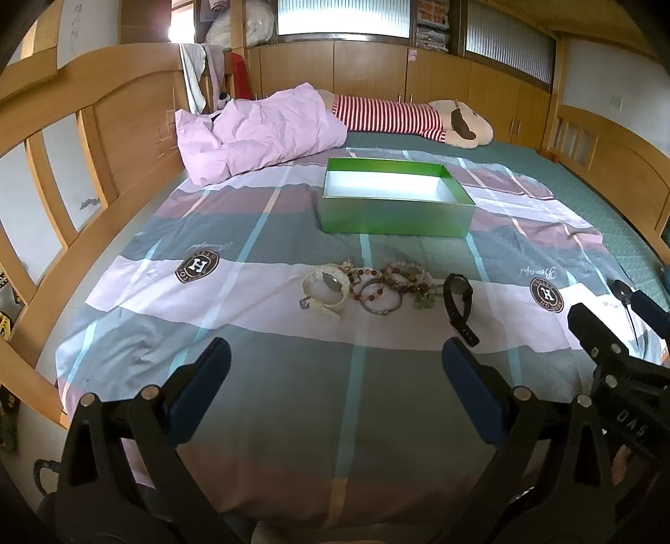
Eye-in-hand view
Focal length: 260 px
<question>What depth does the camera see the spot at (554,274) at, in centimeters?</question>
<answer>Approximately 35.4cm.</answer>
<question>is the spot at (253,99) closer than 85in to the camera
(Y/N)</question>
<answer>Y.</answer>
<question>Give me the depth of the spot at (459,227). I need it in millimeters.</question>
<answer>Approximately 428mm.</answer>
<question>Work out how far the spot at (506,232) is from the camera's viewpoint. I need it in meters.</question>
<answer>Approximately 0.437m.</answer>
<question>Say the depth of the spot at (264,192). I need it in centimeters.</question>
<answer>Approximately 57.6cm.</answer>
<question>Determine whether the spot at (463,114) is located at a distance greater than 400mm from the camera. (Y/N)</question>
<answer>Y.</answer>
